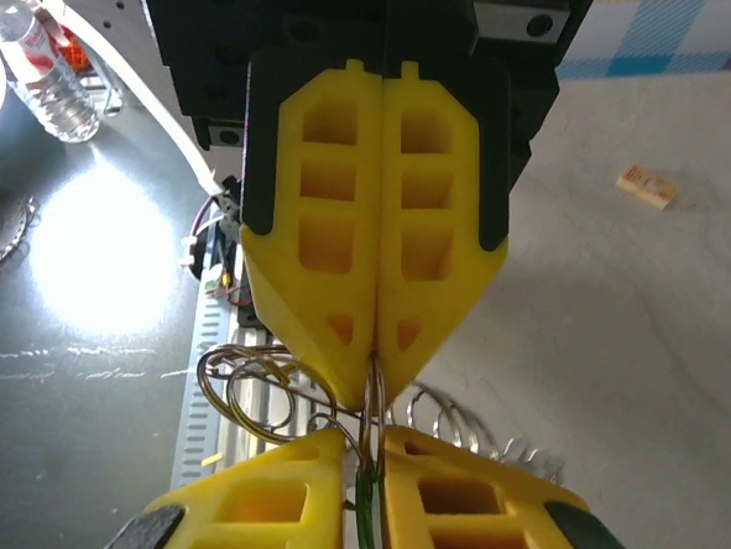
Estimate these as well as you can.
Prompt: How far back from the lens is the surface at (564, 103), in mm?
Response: 666 millimetres or so.

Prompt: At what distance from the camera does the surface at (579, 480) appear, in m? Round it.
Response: About 0.45 metres from the camera.

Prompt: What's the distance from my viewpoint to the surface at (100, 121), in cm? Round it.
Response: 68 centimetres, roughly.

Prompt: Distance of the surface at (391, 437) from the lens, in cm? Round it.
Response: Approximately 8 centimetres.

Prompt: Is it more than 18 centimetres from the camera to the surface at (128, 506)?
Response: yes

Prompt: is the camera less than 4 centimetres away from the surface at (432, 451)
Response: no

